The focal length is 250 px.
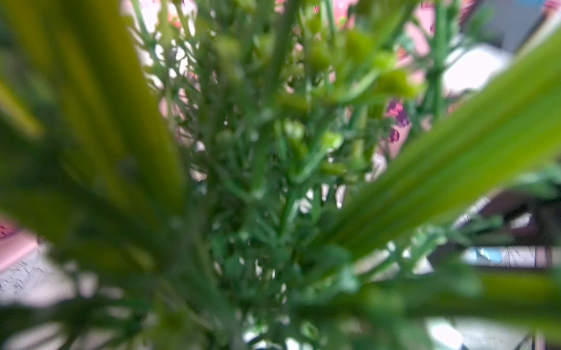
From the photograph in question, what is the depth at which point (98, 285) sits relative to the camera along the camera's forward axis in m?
0.068

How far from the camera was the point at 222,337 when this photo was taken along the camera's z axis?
92mm

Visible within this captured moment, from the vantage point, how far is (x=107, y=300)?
0.228 feet

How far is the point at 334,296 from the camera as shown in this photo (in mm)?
80

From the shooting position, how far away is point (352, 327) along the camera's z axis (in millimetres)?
76

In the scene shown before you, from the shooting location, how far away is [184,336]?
0.256 ft

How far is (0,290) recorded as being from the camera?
1.368 feet
